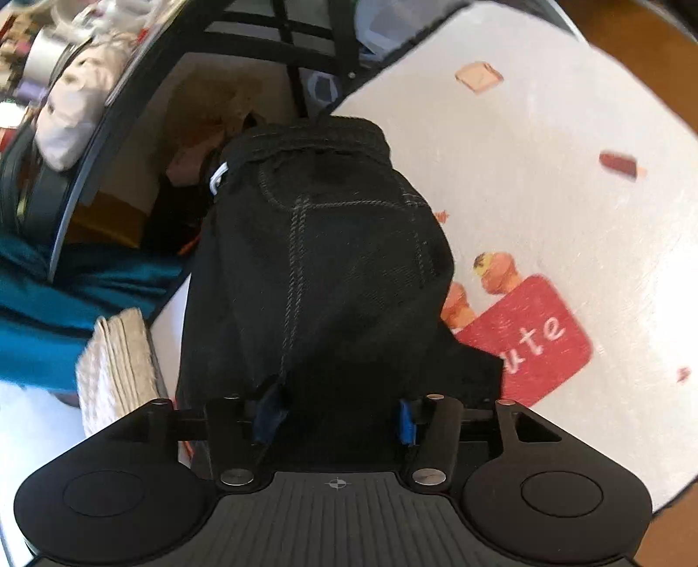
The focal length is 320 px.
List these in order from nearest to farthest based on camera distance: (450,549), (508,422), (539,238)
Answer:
(450,549)
(508,422)
(539,238)

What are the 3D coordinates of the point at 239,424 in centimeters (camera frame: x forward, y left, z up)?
(7.6, 2.4, -3.1)

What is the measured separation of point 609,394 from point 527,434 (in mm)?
119

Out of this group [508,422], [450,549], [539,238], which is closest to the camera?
[450,549]

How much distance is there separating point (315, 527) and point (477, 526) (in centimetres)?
2.7

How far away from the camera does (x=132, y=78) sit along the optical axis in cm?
27.1

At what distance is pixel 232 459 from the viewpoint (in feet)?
0.201

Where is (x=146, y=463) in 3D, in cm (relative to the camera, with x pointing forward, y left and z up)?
(5.4, 3.9, -3.4)

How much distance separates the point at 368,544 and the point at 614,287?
19.1cm

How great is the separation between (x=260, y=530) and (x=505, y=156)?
23.8cm

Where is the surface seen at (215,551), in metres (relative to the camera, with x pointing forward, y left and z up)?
(0.036, 0.018, -0.038)

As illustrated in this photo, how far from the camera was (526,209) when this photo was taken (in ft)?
0.578

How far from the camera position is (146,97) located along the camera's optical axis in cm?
30.6

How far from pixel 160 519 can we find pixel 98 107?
48.7cm

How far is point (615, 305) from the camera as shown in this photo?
0.137 meters

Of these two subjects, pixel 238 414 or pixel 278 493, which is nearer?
pixel 278 493

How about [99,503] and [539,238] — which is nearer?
[99,503]

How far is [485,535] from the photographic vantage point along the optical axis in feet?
0.126

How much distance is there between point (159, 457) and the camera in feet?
0.188

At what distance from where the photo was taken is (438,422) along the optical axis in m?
0.075

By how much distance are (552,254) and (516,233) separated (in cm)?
2.6

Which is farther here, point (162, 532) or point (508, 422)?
point (508, 422)

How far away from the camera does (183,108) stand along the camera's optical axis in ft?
2.023
